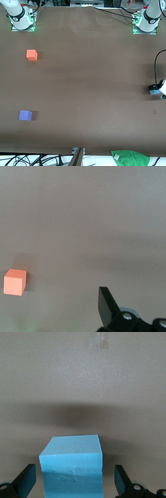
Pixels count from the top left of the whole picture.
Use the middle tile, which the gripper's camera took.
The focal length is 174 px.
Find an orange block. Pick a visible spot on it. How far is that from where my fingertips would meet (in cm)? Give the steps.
Where the fingertips would meet: pixel (49, 289), depth ≈ 16.4 cm
Orange block: pixel (14, 282), depth ≈ 56.2 cm
Ahead = object depth - fingertip depth = 56.2 - 16.4 = 39.8 cm
Right of the fingertips ≈ -13.8 cm
Down from the fingertips ≈ 12.2 cm
Distance = √(ahead² + right² + down²) = √(39.8² + (-13.8)² + 12.2²) = 43.9 cm
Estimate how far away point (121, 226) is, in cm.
57.1
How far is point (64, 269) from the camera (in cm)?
61.0
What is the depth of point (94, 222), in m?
0.571
